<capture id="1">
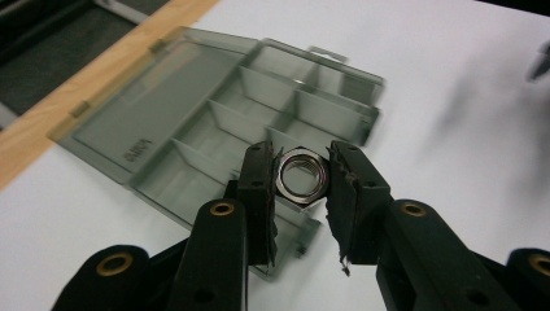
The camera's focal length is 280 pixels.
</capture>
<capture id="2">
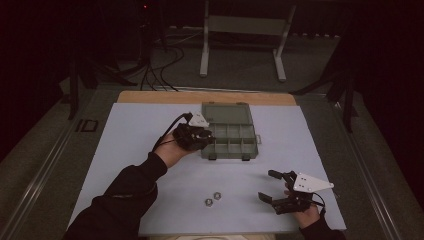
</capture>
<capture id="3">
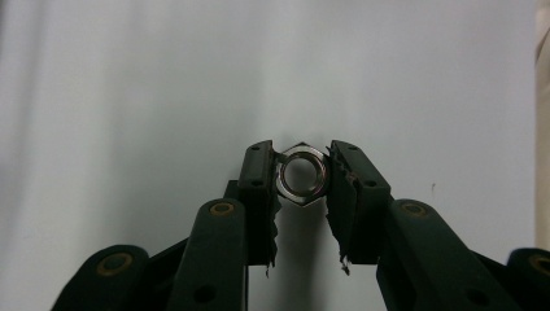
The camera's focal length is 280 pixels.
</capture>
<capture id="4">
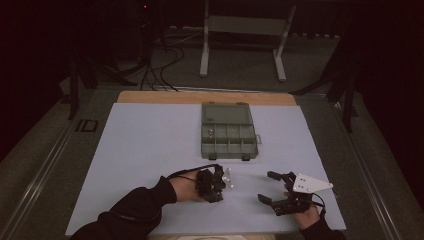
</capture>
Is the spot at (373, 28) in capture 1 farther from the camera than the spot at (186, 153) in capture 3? yes
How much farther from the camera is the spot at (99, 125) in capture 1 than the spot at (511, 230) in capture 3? 16.9 cm
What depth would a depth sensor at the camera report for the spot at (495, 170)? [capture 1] 24.5 cm
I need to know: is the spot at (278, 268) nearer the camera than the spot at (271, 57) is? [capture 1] yes
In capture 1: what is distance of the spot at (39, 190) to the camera 26.0 cm
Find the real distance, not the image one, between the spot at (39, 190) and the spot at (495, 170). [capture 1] 41.3 cm
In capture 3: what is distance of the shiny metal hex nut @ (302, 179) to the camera 10.7 cm
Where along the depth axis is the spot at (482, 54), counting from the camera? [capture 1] 31.8 cm
